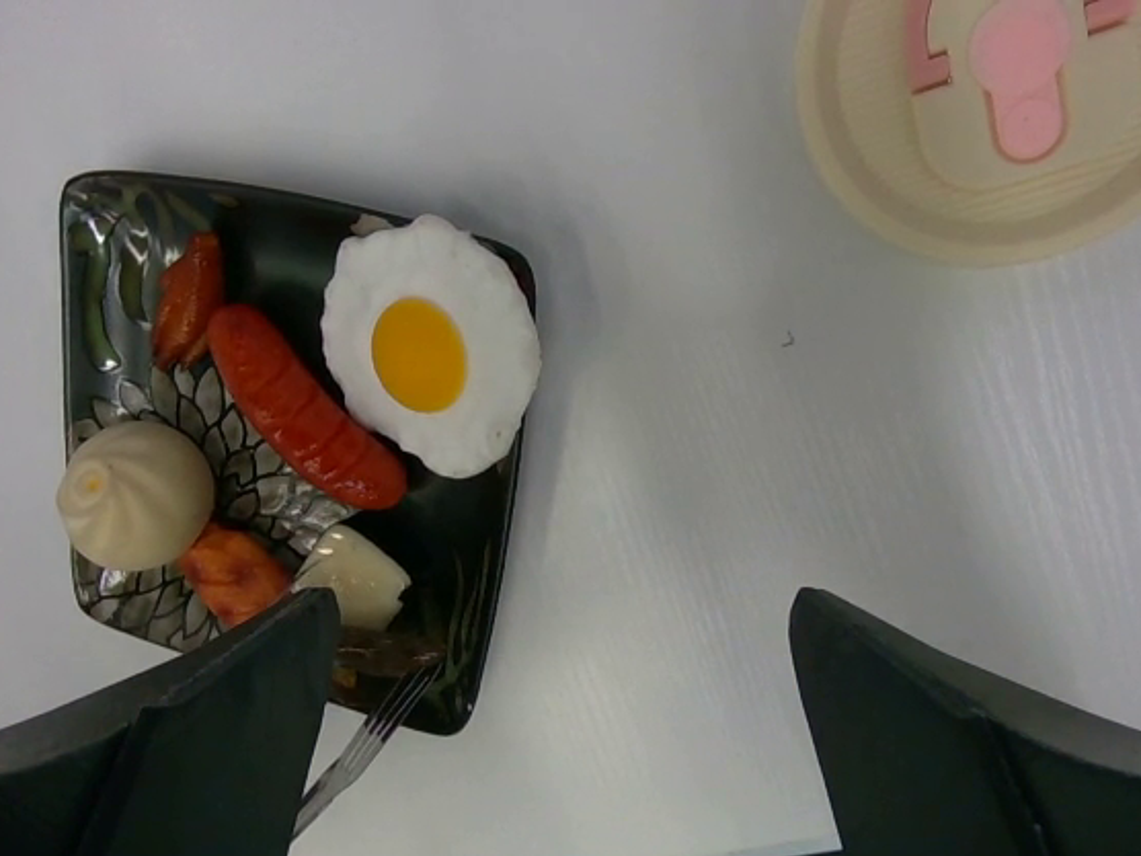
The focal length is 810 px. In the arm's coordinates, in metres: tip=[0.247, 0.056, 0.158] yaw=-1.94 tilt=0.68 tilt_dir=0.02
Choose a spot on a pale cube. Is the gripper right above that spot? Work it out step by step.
Pale cube: at (358, 579)
Where the gripper would land: (686, 459)
Error right in the image ≈ -0.116 m
Error up in the image ≈ -0.045 m
Image right, in the arm's axes = (cos(yaw), sin(yaw)) = (cos(-1.94), sin(-1.94)) = (-0.361, -0.933)
Image up, in the arm's axes = (-sin(yaw), cos(yaw)) = (0.933, -0.361)
Move = error right × image right + error up × image up = -0.116 × (-0.361, -0.933) + (-0.045) × (0.933, -0.361) = (0.000, 0.124) m
Goal = tip + move = (0.247, 0.056) + (0.000, 0.124) = (0.247, 0.180) m
Distance to move = √(0.000² + 0.124²) = 0.124 m
Lined up (within 0.02 m)? 0.124 ≥ 0.02, so no
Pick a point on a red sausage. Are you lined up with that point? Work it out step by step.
Red sausage: at (306, 411)
Where the gripper would land: (686, 459)
Error right in the image ≈ -0.131 m
Error up in the image ≈ 0.017 m
Image right, in the arm's axes = (cos(yaw), sin(yaw)) = (cos(-1.94), sin(-1.94)) = (-0.361, -0.933)
Image up, in the arm's axes = (-sin(yaw), cos(yaw)) = (0.933, -0.361)
Move = error right × image right + error up × image up = -0.131 × (-0.361, -0.933) + 0.017 × (0.933, -0.361) = (0.063, 0.116) m
Goal = tip + move = (0.247, 0.056) + (0.063, 0.116) = (0.310, 0.172) m
Distance to move = √(0.063² + 0.116²) = 0.132 m
Lined up (within 0.02 m)? 0.132 ≥ 0.02, so no
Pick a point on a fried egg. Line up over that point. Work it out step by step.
Fried egg: at (429, 349)
Where the gripper would land: (686, 459)
Error right in the image ≈ -0.083 m
Error up in the image ≈ 0.039 m
Image right, in the arm's axes = (cos(yaw), sin(yaw)) = (cos(-1.94), sin(-1.94)) = (-0.361, -0.933)
Image up, in the arm's axes = (-sin(yaw), cos(yaw)) = (0.933, -0.361)
Move = error right × image right + error up × image up = -0.083 × (-0.361, -0.933) + 0.039 × (0.933, -0.361) = (0.066, 0.063) m
Goal = tip + move = (0.247, 0.056) + (0.066, 0.063) = (0.313, 0.119) m
Distance to move = √(0.066² + 0.063²) = 0.091 m
Lined up already (within 0.02 m)? 0.091 ≥ 0.02, so no
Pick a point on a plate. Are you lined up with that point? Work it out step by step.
Plate: at (101, 216)
Where the gripper would land: (686, 459)
Error right in the image ≈ -0.214 m
Error up in the image ≈ 0.087 m
Image right, in the arm's axes = (cos(yaw), sin(yaw)) = (cos(-1.94), sin(-1.94)) = (-0.361, -0.933)
Image up, in the arm's axes = (-sin(yaw), cos(yaw)) = (0.933, -0.361)
Move = error right × image right + error up × image up = -0.214 × (-0.361, -0.933) + 0.087 × (0.933, -0.361) = (0.158, 0.168) m
Goal = tip + move = (0.247, 0.056) + (0.158, 0.168) = (0.405, 0.224) m
Distance to move = √(0.158² + 0.168²) = 0.231 m
Lined up (within 0.02 m)? 0.231 ≥ 0.02, so no
